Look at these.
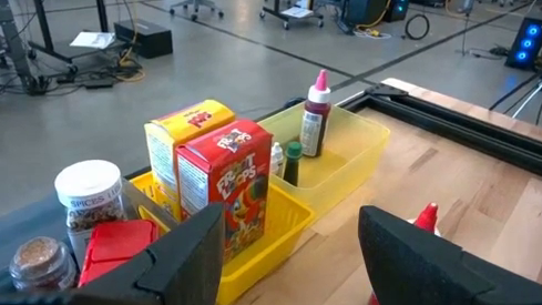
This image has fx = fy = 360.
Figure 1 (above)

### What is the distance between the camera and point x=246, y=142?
~0.288 meters

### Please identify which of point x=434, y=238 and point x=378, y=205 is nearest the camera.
point x=434, y=238

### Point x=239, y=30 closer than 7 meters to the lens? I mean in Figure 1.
yes

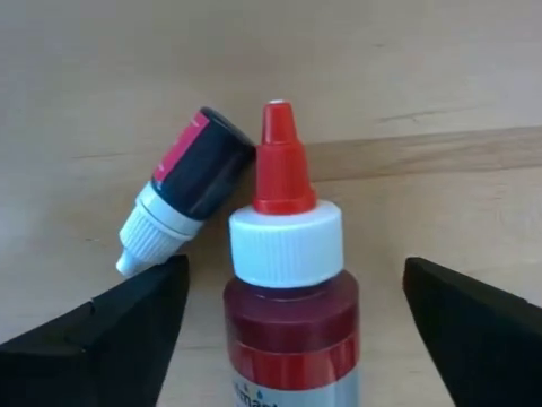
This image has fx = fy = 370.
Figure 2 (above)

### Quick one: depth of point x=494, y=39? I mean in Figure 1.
~4.430 meters

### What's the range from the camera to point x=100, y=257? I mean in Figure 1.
~0.228 meters

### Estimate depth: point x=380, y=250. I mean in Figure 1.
~0.092 meters

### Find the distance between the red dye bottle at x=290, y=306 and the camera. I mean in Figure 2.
~0.083 meters

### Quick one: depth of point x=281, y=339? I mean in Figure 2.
~0.081 meters

